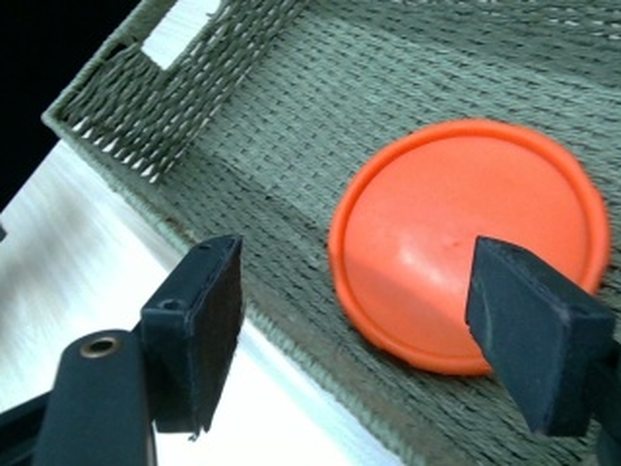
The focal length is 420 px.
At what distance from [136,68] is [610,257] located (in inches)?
13.60

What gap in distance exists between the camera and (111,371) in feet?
0.202

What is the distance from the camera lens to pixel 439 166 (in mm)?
258

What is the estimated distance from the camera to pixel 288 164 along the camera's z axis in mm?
340

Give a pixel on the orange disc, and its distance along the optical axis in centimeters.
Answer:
(447, 222), 24.6 centimeters

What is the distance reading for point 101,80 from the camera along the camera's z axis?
320mm

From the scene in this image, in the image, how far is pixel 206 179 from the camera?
375 millimetres

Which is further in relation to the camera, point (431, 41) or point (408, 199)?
point (431, 41)

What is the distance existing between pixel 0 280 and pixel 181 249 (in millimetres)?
406

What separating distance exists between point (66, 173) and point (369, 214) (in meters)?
0.405

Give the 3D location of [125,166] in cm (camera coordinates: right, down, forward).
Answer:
(-15.6, -5.6, 35.5)

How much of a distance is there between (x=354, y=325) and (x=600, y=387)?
0.663ft

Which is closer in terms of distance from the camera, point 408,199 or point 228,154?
point 408,199

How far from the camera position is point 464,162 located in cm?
25.2

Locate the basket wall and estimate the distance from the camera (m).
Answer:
(292, 117), 0.359 m

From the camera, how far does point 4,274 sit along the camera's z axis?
0.474 metres

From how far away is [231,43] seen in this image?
0.377m

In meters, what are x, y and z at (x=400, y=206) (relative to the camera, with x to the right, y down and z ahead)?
(0.056, -0.016, 0.260)

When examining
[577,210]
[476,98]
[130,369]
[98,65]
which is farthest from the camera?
[98,65]
